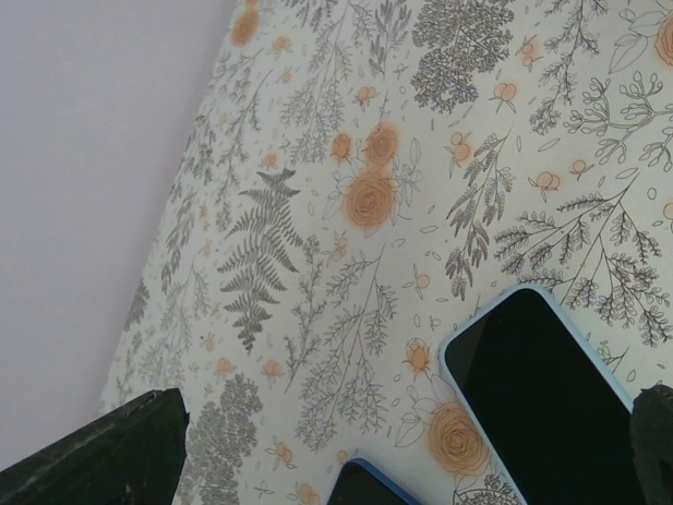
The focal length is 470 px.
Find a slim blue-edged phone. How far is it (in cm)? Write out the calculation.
Location: (544, 398)
Endpoints: (492, 451), (612, 375)
Apparent size = √((612 - 492)² + (451 - 375)²) = 142 px
Actual size ≈ 7.5 cm
Distance = focal length · actual size / apparent size = 470 · 7.5 / 142 = 24.8 cm
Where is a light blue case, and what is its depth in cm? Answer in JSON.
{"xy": [536, 288], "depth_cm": 25.8}
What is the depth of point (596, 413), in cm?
23.0
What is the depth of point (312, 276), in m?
0.363
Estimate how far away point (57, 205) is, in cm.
42.9
